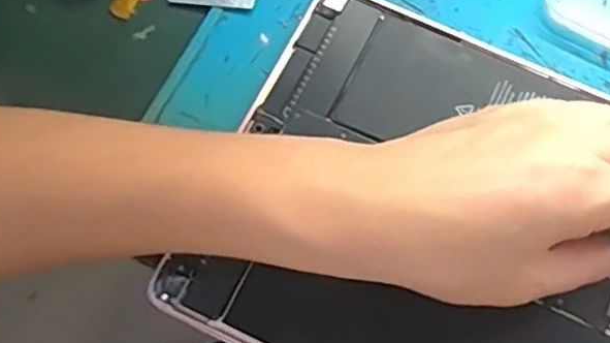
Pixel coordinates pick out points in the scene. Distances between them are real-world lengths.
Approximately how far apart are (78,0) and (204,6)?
66 mm

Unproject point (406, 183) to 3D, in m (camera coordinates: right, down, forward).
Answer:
(0.036, 0.004, 0.234)

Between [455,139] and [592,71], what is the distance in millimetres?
114

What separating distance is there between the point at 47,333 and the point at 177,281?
0.940 metres

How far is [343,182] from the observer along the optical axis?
237mm

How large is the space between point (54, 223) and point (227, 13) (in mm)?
138

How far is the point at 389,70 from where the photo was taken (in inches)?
12.73

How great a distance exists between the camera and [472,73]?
1.038 feet

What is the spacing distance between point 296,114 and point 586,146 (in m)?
0.142

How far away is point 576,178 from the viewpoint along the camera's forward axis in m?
0.221

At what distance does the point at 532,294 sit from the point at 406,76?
0.415 feet

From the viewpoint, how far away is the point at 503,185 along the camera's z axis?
0.223m

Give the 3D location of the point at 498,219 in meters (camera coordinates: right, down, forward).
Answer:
(0.067, 0.017, 0.222)

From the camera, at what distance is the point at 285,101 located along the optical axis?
32.8 centimetres

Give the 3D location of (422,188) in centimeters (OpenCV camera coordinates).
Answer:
(4.2, 0.6, 23.2)

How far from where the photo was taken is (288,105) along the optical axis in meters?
0.327

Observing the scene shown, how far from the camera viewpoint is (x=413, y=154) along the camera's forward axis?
245 millimetres

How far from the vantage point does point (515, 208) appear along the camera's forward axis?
220 millimetres
